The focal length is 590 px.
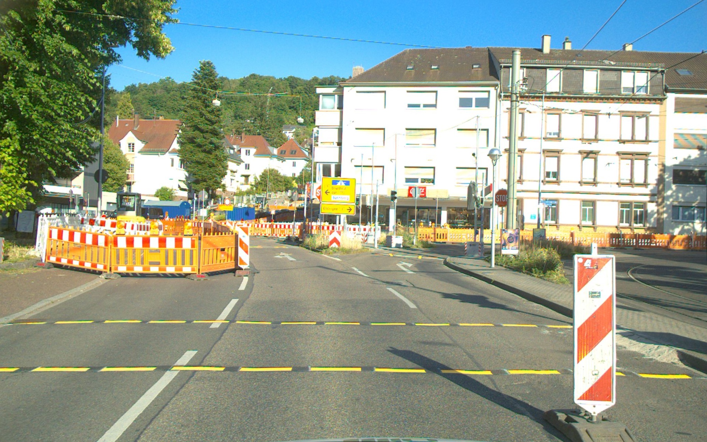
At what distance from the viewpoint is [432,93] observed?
48943mm

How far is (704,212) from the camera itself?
4757 centimetres

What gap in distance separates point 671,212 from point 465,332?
45.6 m

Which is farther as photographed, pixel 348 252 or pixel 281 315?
pixel 348 252

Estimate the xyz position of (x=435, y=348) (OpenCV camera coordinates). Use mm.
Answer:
(934, 1523, 7260)

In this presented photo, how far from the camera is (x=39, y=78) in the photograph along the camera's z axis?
54.3ft

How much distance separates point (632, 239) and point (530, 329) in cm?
3663

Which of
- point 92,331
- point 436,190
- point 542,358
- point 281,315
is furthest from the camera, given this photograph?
point 436,190

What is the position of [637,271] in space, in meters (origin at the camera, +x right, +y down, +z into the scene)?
(10.26, 1.91, 21.96)

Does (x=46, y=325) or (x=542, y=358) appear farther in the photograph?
(x=46, y=325)

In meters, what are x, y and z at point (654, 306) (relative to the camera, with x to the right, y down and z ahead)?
(6.15, 1.76, 12.39)

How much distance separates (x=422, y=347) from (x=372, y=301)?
4.00 m

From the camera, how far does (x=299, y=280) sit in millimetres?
14946

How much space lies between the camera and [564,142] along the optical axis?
4776cm

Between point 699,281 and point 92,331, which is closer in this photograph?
point 92,331

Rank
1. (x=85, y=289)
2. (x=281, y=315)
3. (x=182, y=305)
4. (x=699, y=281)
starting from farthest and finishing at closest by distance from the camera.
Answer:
(x=699, y=281) > (x=85, y=289) > (x=182, y=305) > (x=281, y=315)

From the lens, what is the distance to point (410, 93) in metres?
49.2

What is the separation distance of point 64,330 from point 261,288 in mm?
5436

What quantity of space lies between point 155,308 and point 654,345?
7662 millimetres

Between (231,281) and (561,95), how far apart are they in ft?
130

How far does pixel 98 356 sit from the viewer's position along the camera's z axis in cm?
664

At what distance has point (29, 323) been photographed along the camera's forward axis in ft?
29.1

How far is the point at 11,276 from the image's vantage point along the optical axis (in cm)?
1389
